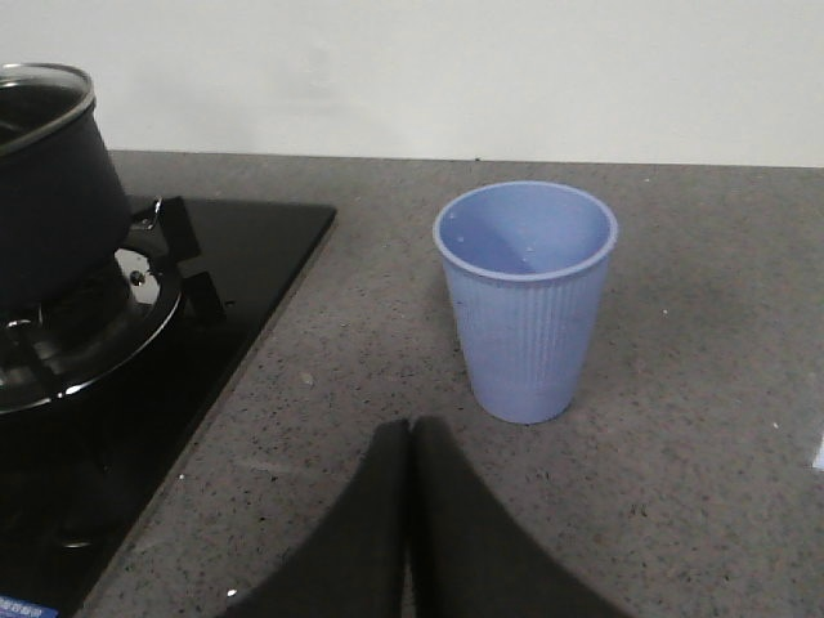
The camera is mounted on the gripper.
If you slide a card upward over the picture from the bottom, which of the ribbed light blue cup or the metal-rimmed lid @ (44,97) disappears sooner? the ribbed light blue cup
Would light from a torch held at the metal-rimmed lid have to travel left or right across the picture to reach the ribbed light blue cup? right
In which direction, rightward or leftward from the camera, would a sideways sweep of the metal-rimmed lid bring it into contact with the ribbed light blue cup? rightward
